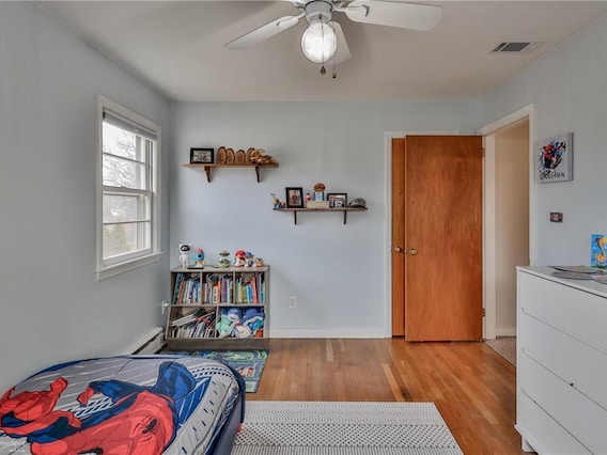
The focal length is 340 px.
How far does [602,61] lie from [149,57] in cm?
298

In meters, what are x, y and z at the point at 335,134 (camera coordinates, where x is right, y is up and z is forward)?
(0.34, 0.99, 3.62)

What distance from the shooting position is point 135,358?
208 cm

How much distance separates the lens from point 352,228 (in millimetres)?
3634

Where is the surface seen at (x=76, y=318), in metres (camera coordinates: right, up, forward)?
(-1.46, -0.59, 2.27)

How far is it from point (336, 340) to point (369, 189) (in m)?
1.63

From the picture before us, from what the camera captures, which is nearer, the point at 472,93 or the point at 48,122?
the point at 48,122

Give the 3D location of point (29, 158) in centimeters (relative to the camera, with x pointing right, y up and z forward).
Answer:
(-147, 37, 189)

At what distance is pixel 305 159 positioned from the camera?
3632 millimetres

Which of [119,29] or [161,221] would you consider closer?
[119,29]

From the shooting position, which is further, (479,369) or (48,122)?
(479,369)

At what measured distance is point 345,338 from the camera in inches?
143

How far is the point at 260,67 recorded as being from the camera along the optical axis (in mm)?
2752

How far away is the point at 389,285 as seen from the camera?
3618 millimetres

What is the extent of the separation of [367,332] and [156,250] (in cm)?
230

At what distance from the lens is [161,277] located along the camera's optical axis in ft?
11.5

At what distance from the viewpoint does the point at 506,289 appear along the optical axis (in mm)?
3589

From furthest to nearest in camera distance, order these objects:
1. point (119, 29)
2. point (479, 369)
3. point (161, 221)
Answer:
1. point (161, 221)
2. point (479, 369)
3. point (119, 29)

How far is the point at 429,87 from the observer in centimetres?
317

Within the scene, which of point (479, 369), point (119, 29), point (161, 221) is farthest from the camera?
point (161, 221)

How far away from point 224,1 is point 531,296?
235cm

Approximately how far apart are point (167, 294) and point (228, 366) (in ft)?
6.09

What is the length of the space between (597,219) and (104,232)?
3.35 metres
